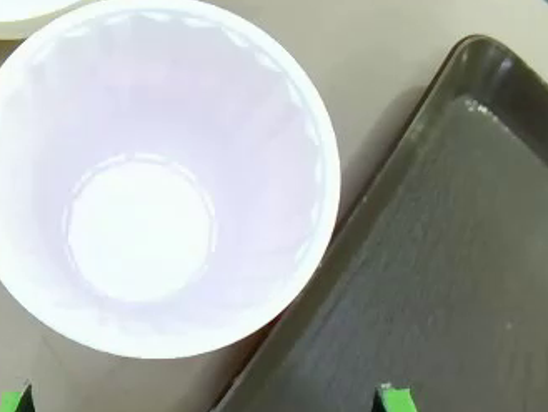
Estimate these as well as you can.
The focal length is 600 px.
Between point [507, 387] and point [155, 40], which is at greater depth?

Point [507, 387] is deeper.

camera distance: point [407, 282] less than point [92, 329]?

No.

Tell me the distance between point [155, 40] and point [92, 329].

Estimated: 3.4 inches.

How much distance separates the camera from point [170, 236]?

9.5 inches or so.

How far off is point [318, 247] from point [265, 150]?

Around 1.9 inches, point to point.

